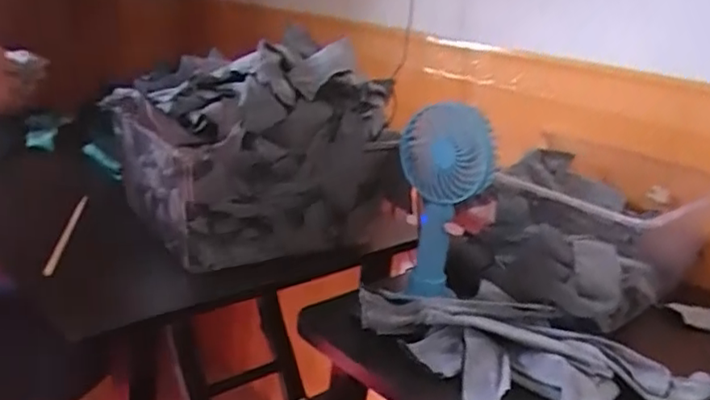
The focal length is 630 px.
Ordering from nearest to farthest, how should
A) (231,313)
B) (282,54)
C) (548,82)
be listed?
(282,54) → (548,82) → (231,313)

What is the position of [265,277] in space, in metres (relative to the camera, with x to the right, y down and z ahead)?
(-0.111, 0.097, 0.777)

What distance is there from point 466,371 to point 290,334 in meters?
0.334

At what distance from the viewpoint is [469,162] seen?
0.637 m

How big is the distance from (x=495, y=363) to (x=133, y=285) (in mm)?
504

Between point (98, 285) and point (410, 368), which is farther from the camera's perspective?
point (98, 285)

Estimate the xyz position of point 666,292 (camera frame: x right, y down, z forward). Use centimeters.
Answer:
(38.0, 11.2, 76.1)

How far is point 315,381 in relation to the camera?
878 mm

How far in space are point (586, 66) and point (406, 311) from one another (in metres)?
0.517

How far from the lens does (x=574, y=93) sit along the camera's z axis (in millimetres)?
937

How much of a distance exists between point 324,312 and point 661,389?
331mm

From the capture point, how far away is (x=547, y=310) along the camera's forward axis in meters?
0.628

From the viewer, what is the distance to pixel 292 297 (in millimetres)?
790

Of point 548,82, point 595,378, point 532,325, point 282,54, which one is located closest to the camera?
point 595,378

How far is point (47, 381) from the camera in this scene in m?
0.899

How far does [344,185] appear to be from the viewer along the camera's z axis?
29.23 inches

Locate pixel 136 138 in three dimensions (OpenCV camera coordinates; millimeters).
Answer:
(-257, -73, 735)

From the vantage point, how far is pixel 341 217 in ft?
2.538

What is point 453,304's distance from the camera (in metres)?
0.618

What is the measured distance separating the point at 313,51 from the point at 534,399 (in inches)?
17.61

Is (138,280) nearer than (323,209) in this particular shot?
No

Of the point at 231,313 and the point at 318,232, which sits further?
the point at 231,313

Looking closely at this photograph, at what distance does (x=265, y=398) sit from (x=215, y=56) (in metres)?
0.465
